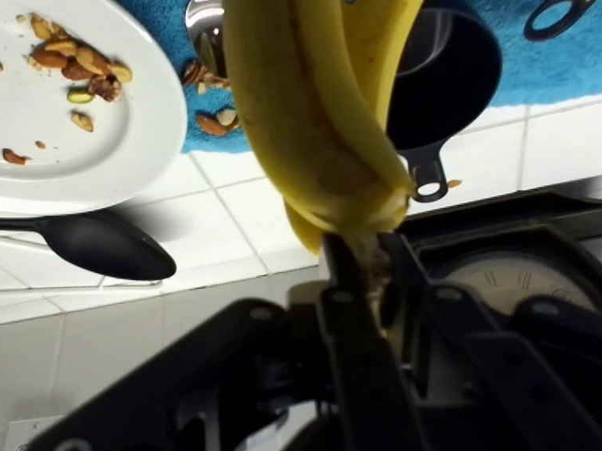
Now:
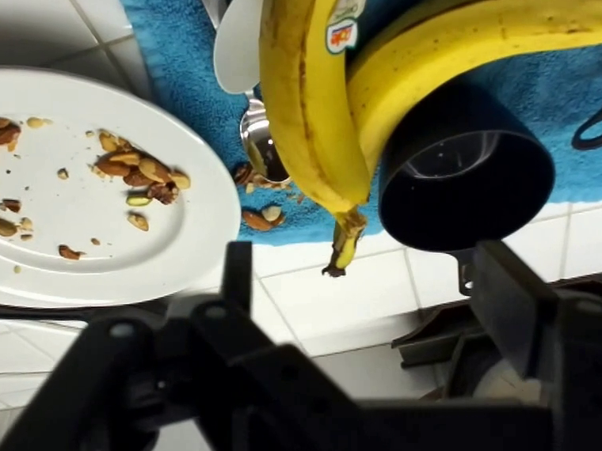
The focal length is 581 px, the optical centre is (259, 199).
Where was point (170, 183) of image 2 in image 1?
[111, 76]
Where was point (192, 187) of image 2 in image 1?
[134, 81]
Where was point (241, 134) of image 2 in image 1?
[188, 26]
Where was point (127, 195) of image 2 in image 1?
[68, 91]
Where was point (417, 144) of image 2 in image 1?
hidden
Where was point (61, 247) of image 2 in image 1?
[5, 151]
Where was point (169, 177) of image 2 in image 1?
[108, 69]
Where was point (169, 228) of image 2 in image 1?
[115, 129]
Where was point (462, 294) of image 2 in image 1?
[420, 207]
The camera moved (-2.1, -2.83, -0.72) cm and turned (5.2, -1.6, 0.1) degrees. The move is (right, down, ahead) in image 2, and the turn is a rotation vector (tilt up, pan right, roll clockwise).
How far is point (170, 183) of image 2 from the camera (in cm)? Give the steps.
Match in image 1: (111, 76)
Lens distortion: small
With the camera's turn undone = (111, 76) rotated by (-5.2, 1.6, -0.1) degrees = (130, 131)
Shift in y = 131 - 183 = -52 px
Pixels from centre = 131 - 199 = -68 px
Depth = (focal length × move down - pixels from centre × move ahead) / shift = (581 × (-2.83) - (-68) × (-0.72)) / (-52) = (-1644.23 - 48.96) / (-52) = -1693.19 / (-52) = 32.6 cm
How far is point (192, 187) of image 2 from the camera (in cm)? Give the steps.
Match in image 1: (134, 81)
Lens distortion: small
With the camera's turn undone = (134, 81) rotated by (-5.2, 1.6, -0.1) degrees = (152, 136)
Shift in y = 136 - 187 = -51 px
Pixels from centre = 136 - 199 = -63 px
Depth = (focal length × move down - pixels from centre × move ahead) / shift = (581 × (-2.83) - (-63) × (-0.72)) / (-51) = (-1644.23 - 45.36) / (-51) = -1689.59 / (-51) = 33.1 cm
